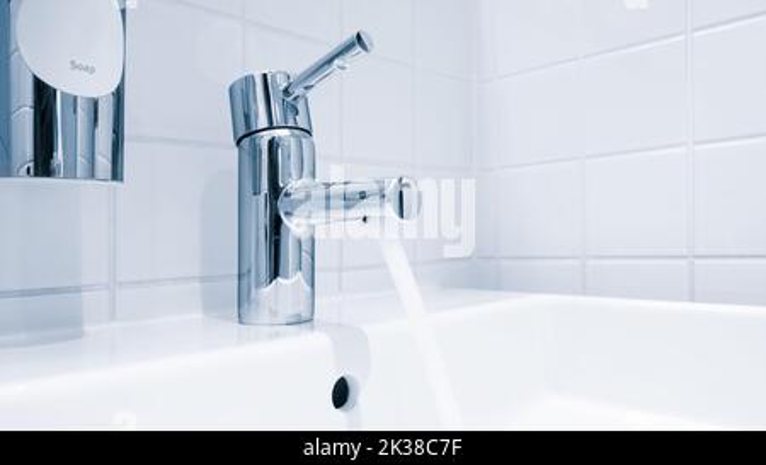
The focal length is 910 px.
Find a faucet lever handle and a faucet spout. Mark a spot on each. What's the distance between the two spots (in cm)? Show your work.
Faucet lever handle: pixel (329, 65), depth: about 54.2 cm
Faucet spout: pixel (348, 201), depth: about 52.2 cm
Gap across the image: about 8.3 cm
Depth gap = 54.2 - 52.2 = 2.0 cm
Straight-line distance = sqrt(gap across the image^2 + depth gap^2) = sqrt(8.3^2 + 2.0^2) = 8.5 cm
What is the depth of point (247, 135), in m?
0.572
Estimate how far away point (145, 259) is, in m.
0.592
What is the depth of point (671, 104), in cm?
72.0
